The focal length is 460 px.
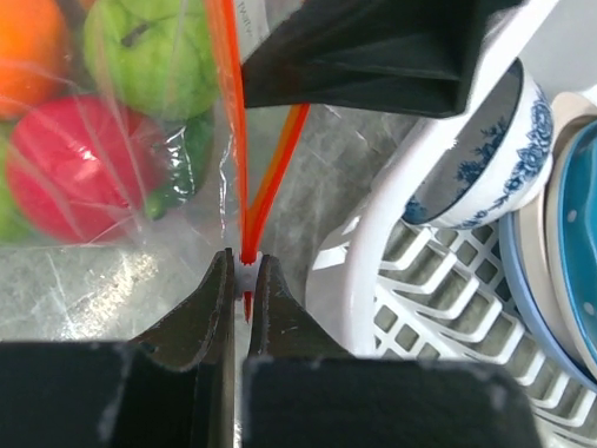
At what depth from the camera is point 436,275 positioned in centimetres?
30.7

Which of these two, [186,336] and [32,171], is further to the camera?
[32,171]

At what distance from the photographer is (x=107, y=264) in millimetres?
303

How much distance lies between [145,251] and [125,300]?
0.04 m

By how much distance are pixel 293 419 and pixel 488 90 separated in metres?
0.19

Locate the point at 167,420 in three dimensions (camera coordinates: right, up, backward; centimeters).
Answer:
(-1.4, -2.1, -4.9)

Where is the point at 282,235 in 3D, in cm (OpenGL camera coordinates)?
(-1.2, -0.8, -33.5)

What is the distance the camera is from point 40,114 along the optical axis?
21.0cm

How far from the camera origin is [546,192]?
29.1 cm

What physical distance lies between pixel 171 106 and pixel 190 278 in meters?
0.14

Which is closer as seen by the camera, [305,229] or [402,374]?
[402,374]

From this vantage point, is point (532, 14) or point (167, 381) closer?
point (167, 381)

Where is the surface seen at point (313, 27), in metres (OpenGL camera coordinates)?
(0.004, 0.051, -0.119)

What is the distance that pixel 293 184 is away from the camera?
0.34 meters

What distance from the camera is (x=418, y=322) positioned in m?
0.35

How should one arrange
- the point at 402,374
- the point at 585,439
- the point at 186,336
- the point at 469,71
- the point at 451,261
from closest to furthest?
the point at 402,374
the point at 186,336
the point at 469,71
the point at 451,261
the point at 585,439

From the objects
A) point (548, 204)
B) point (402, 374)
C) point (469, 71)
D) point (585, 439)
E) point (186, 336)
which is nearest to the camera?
point (402, 374)

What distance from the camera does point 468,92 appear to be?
0.14 meters

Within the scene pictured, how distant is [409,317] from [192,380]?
1.035 ft

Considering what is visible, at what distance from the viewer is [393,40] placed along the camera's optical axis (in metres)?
0.13

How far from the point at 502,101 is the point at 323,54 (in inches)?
6.18

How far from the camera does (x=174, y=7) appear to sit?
0.657 ft

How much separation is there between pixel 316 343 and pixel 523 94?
0.716 feet
